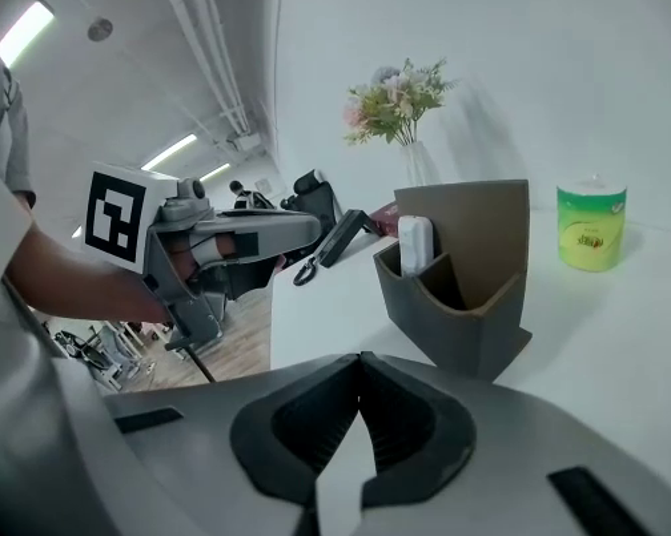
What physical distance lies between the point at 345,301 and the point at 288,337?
126 millimetres

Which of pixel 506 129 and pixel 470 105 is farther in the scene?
pixel 470 105

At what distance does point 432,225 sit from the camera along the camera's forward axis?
0.181 meters

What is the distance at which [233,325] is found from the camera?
249.1 centimetres

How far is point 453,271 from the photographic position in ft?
0.580

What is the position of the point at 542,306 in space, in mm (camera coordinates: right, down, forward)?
(232, 48, 159)

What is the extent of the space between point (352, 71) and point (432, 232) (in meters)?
0.839

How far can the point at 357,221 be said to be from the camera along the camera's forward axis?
539 millimetres

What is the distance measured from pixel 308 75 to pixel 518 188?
138.6cm

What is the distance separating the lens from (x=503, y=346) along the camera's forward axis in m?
0.123

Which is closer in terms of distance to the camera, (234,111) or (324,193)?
(324,193)

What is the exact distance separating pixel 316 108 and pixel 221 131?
374.2 centimetres

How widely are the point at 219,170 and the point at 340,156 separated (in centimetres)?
444.8

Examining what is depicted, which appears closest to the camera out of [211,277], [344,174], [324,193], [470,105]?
[211,277]

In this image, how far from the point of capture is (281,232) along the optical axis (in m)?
0.146

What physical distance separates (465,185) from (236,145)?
529.9 centimetres

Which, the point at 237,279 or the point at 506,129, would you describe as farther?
the point at 506,129

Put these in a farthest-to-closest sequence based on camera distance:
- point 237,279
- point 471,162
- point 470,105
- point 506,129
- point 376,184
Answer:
1. point 376,184
2. point 471,162
3. point 470,105
4. point 506,129
5. point 237,279

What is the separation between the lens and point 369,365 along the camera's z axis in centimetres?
9.3

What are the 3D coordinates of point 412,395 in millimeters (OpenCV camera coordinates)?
(27, 48, 65)

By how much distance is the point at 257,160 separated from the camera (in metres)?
4.295

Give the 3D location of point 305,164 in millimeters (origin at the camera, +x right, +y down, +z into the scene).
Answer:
(-353, -1148, 2085)

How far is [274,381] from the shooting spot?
0.076m
